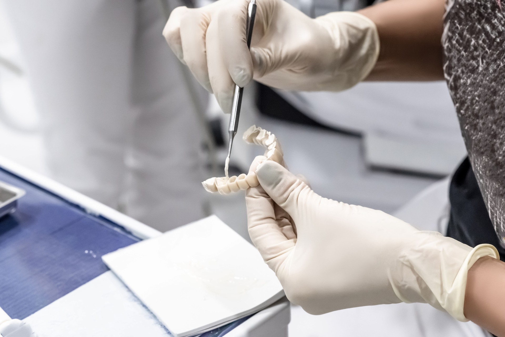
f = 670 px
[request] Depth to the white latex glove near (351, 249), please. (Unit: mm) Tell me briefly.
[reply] Measured from the camera, the white latex glove near (351, 249) is 537 millimeters away.
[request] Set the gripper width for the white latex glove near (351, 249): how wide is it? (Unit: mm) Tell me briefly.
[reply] The width across the white latex glove near (351, 249) works out to 88 millimeters.
